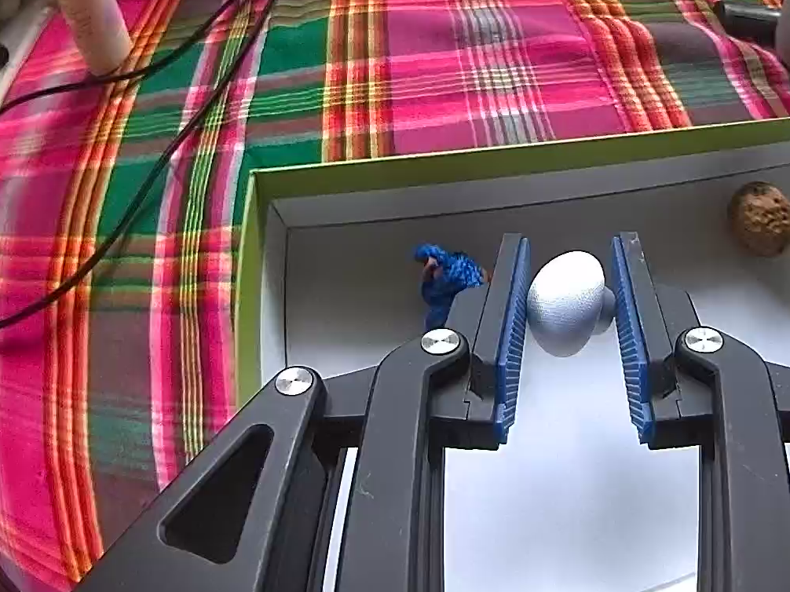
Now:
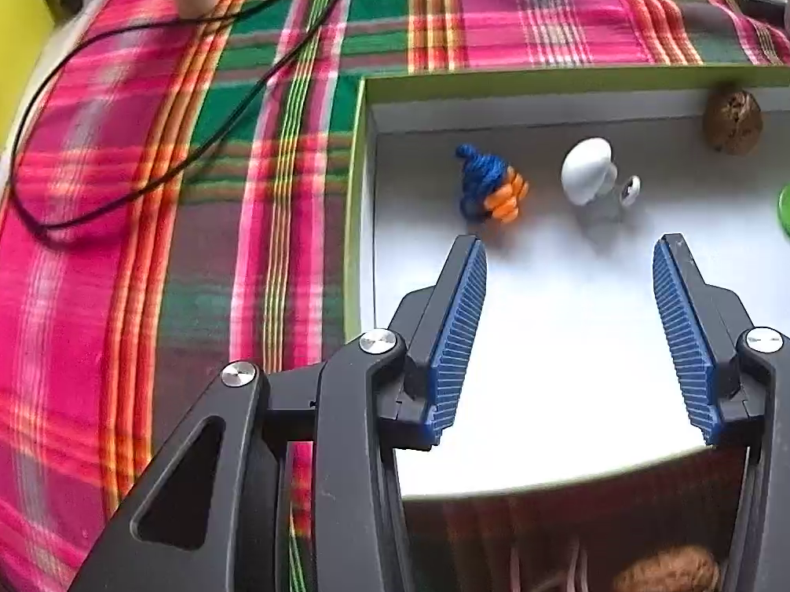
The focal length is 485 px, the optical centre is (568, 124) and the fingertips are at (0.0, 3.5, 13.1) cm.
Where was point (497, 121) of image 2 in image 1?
[427, 208]
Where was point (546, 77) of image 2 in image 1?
[488, 153]
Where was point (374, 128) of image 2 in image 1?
[281, 223]
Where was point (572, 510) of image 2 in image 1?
out of view
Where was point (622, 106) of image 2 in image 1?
[594, 181]
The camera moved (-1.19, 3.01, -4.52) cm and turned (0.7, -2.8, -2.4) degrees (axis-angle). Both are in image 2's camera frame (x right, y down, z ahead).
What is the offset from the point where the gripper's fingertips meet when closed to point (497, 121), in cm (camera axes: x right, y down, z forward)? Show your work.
Same point in image 1: (427, 208)
Lens distortion: small
With the camera's turn undone = (427, 208) rotated by (-0.7, 2.8, 2.4) degrees = (449, 208)
Shift in y = 208 − 121 = 87 px
Pixels from centre = 208 − 124 = 84 px
Depth = (focal length × move down − pixels from centre × move ahead) / shift = (485 × 3.01 − 84 × (-4.52)) / 87 = (1459.85 − (-379.68)) / 87 = 1839.53 / 87 = 21.1 cm
Right of the camera = (x − centre x) × depth / focal length = (497 − 568) × 21.1 / 485 = -3.1 cm
Down from the camera = (y − centre y) × depth / focal length = (121 − 124) × 21.1 / 485 = -0.1 cm
Offset = (right, down, depth) − fingertips = (-3.1, -0.1, 21.1) − (0.0, 3.5, 13.1) = (-3.1, -3.6, 8.0) cm
Would closing now pinch that exact spot? no
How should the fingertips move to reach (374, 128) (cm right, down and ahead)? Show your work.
Same point in image 1: (281, 223)
Lens distortion: too large to triangulate
Depth by eye ≈ 19.0 cm
Right of the camera ≈ -8.0 cm
Down from the camera ≈ 0.1 cm
Offset = (right, down, depth) − fingertips = (-8.0, 0.1, 19.0) − (0.0, 3.5, 13.1) = (-8.0, -3.4, 5.9) cm
Would closing now pinch that exact spot? no
